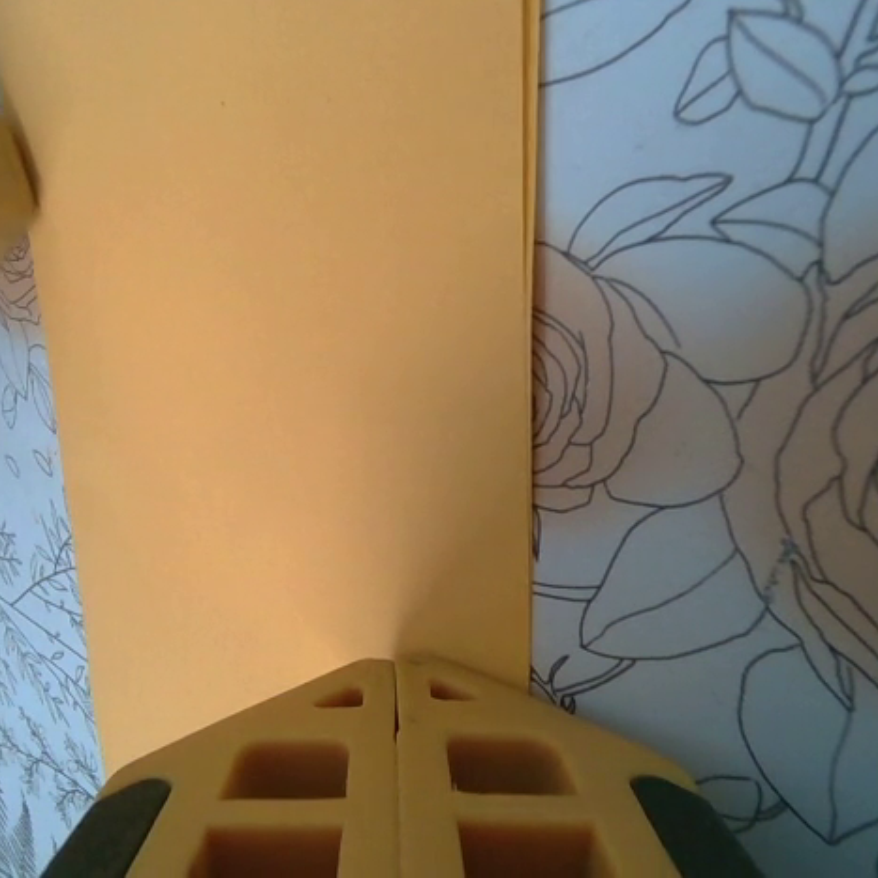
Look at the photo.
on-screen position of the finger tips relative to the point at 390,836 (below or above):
above
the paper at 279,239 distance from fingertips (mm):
58
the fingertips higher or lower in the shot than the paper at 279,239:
lower
